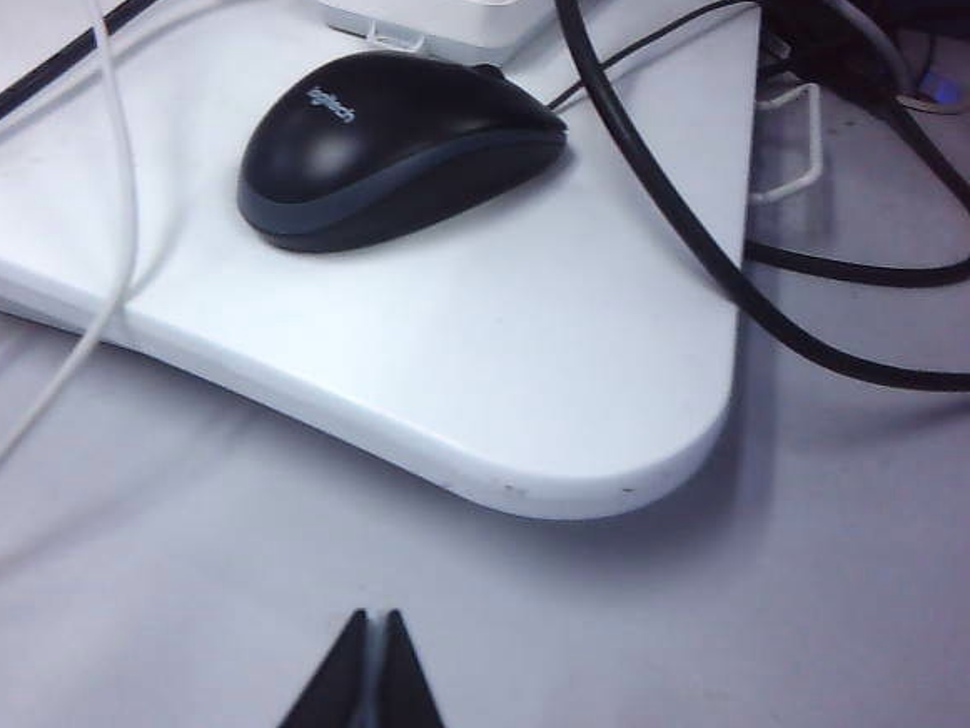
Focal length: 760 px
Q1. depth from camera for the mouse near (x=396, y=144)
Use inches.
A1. 8.1 inches.

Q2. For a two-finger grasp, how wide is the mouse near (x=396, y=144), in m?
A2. About 0.057 metres across.

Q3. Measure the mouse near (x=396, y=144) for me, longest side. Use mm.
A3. I'd say 95 millimetres.

